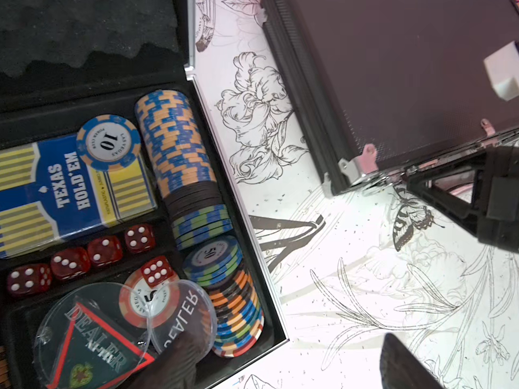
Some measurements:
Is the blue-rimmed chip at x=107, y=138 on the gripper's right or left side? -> left
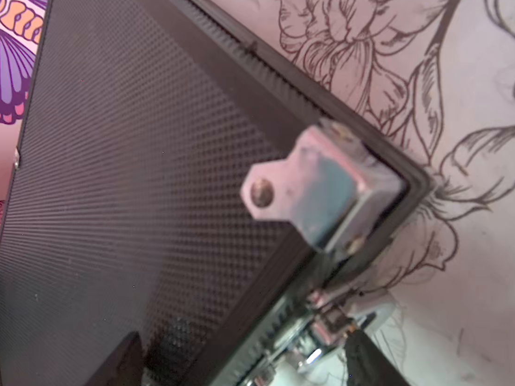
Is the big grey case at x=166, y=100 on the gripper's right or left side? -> left
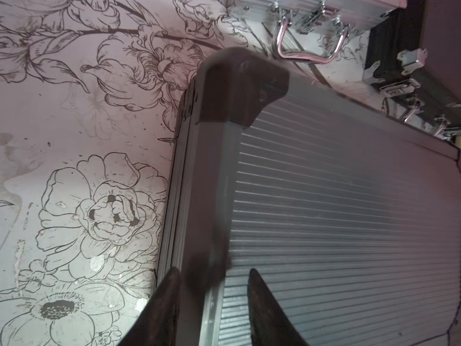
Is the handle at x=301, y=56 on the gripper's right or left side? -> right
